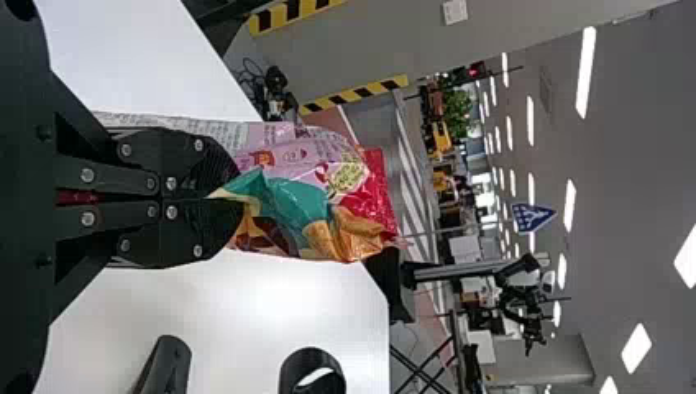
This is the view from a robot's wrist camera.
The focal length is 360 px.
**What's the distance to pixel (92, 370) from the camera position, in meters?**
0.344 m.

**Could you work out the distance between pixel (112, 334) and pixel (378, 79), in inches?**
86.2 in.

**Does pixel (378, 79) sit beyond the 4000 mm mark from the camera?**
No.

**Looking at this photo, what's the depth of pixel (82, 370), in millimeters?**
337 mm.

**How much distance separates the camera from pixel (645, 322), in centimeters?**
414.9 cm.

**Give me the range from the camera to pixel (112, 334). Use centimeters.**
36.7 cm.

